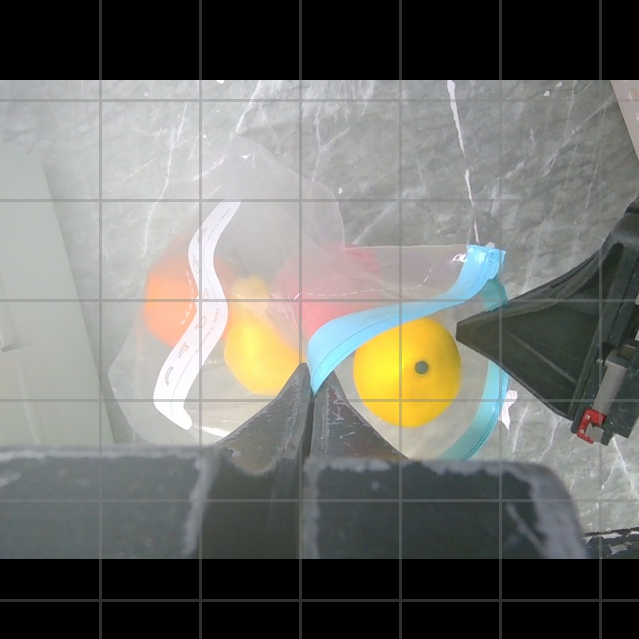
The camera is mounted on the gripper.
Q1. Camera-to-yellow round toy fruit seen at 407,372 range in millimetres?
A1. ~221 mm

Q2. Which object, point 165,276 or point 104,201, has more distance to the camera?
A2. Point 104,201

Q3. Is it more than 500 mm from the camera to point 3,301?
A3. No

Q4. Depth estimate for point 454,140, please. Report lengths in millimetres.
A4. ~334 mm

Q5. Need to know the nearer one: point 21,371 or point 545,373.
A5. Point 545,373

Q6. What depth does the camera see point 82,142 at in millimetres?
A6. ~374 mm

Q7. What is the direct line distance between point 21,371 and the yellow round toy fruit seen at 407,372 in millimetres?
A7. ~247 mm

